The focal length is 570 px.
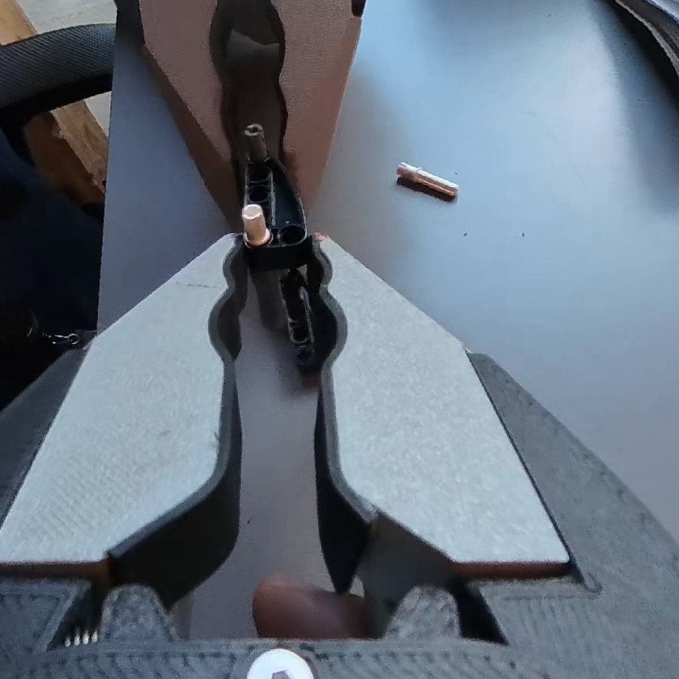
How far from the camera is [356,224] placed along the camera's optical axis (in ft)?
0.694

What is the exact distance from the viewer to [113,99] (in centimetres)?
26.8

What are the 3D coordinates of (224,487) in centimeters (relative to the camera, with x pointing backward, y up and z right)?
(-7.4, -1.9, -1.6)

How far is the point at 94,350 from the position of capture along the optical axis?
9.1 centimetres

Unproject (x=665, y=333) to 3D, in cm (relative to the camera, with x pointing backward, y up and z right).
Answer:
(-17.8, 0.3, 9.2)

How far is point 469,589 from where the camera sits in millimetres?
67

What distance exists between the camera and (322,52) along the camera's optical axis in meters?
0.158

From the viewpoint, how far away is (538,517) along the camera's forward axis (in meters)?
0.074

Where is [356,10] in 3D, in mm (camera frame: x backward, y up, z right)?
(-157, 94, 4)

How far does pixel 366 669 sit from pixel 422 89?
23.3 centimetres

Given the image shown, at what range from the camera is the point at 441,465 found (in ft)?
0.260

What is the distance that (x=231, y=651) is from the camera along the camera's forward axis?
0.054 meters

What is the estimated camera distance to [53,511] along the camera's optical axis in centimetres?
6.7
